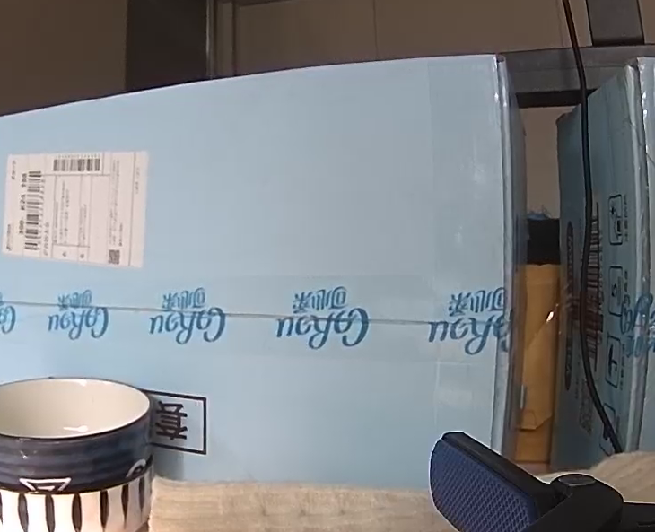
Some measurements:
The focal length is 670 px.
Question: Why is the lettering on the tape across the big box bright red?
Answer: It isn't red; the lettering on the tape is blue.

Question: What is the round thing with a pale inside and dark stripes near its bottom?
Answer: A patterned bowl or cup

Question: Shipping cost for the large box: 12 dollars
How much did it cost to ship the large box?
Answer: Shipping the large box cost 12 dollars.

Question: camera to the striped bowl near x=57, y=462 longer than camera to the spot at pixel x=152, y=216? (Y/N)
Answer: N

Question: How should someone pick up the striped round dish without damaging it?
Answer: Grip it gently but firmly by the side and keep it from knocking against anything, as it looks breakable.

